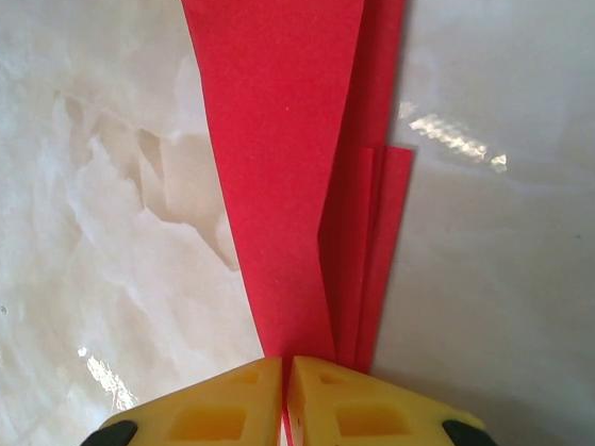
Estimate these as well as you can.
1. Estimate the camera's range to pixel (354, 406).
That's 7.0 centimetres.
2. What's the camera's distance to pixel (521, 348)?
Approximately 6.7 centimetres.
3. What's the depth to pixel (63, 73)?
Maybe 12.4 centimetres.
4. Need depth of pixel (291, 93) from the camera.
Roughly 8.0 centimetres.
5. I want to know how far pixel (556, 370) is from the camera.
The depth is 6.5 centimetres.
